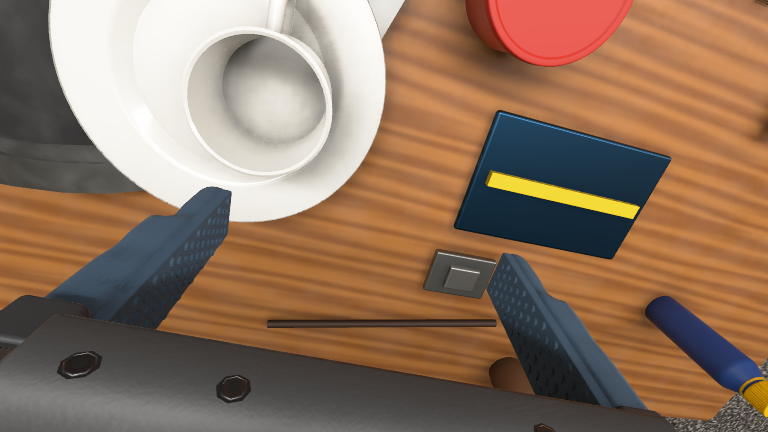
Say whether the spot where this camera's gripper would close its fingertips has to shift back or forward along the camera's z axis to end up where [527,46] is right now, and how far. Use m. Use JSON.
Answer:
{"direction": "forward", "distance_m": 0.131}

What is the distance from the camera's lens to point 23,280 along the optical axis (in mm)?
412

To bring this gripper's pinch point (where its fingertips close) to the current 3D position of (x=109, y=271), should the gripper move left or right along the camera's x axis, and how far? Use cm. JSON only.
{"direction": "left", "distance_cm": 5.7}

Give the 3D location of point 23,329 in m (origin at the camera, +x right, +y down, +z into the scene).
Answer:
(-0.062, 0.019, 0.064)

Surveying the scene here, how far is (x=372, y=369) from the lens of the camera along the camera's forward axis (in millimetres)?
64

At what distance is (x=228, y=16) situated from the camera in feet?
0.974

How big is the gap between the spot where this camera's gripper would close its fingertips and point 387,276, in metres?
0.313

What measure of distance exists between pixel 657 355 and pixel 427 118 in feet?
1.735

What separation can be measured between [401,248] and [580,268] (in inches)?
9.49

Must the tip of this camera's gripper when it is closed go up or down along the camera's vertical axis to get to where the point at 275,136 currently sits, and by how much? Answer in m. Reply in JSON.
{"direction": "up", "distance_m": 0.083}

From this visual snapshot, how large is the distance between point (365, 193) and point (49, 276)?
36.5 centimetres

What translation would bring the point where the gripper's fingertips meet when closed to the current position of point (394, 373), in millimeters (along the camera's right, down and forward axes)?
(8, 16, -88)

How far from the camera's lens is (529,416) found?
64mm

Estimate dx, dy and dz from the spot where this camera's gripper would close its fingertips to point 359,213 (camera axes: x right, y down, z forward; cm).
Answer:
(-2.1, -1.4, 26.6)

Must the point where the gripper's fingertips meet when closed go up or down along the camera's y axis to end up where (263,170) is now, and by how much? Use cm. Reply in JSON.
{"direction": "up", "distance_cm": 4.5}

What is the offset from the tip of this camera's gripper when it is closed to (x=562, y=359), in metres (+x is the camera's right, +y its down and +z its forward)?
(0.057, 0.030, -0.046)

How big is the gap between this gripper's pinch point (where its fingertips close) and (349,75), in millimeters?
211

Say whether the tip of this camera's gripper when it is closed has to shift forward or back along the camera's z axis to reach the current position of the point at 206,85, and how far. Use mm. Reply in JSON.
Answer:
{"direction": "forward", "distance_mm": 125}

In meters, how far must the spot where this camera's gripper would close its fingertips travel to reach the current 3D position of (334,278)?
0.311

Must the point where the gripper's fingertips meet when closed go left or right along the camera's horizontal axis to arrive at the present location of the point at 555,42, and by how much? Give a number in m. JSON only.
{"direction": "right", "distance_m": 0.138}
